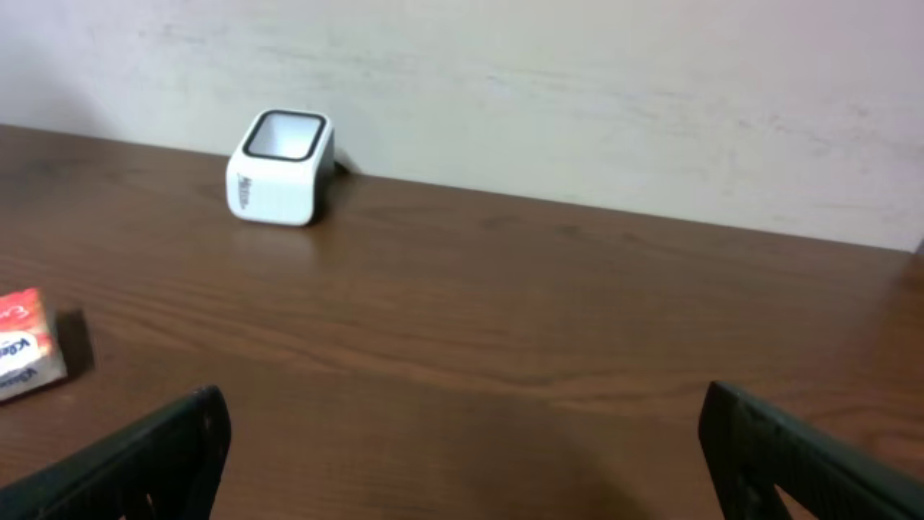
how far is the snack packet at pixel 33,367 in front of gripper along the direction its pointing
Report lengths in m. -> 0.144 meters ahead.
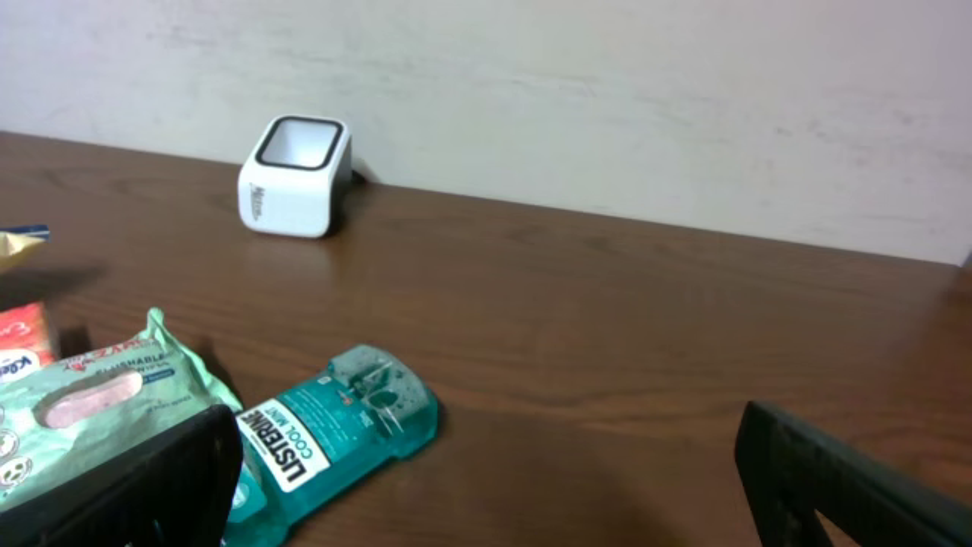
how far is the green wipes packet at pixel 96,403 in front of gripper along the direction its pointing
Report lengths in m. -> 0.124 meters ahead.
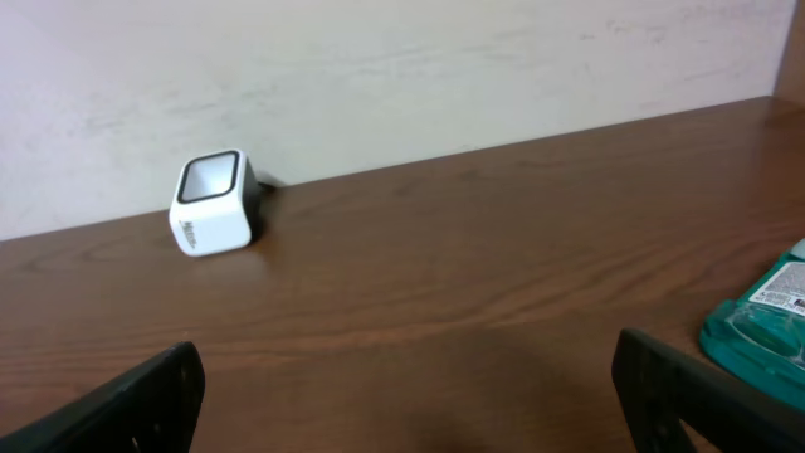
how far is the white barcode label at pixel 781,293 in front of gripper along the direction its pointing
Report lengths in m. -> 0.145 meters ahead.
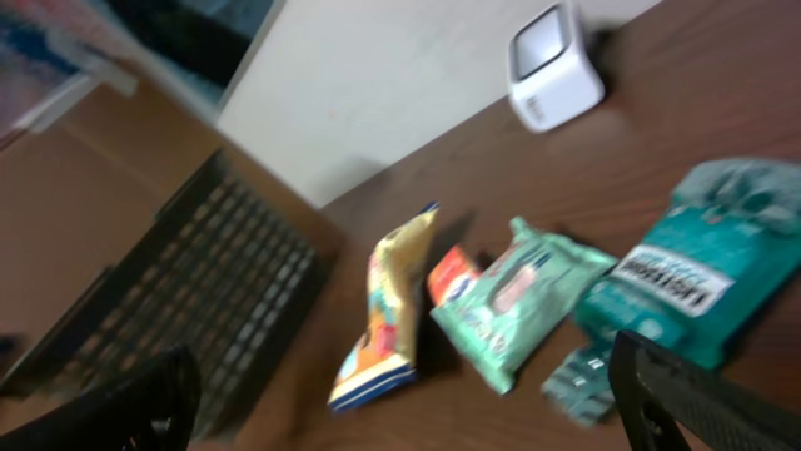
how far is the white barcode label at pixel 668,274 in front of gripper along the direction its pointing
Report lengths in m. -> 0.116 meters ahead.
